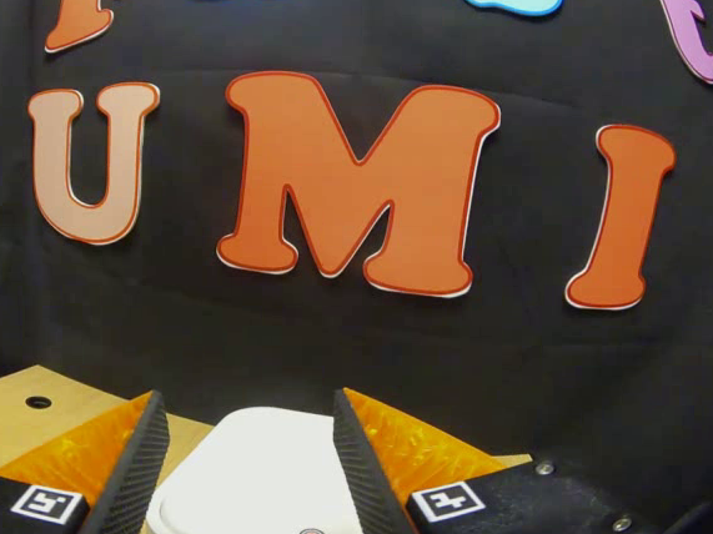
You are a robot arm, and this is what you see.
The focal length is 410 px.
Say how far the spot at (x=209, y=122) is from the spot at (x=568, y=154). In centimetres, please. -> Around 48.7 cm
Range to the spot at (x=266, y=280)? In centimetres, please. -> Around 53.7 cm
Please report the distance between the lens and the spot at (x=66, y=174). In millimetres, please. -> Around 511 mm
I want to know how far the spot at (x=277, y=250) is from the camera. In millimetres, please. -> Around 515 mm
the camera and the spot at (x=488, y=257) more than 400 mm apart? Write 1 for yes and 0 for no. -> 1
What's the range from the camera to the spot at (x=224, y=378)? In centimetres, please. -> Around 60.9 cm
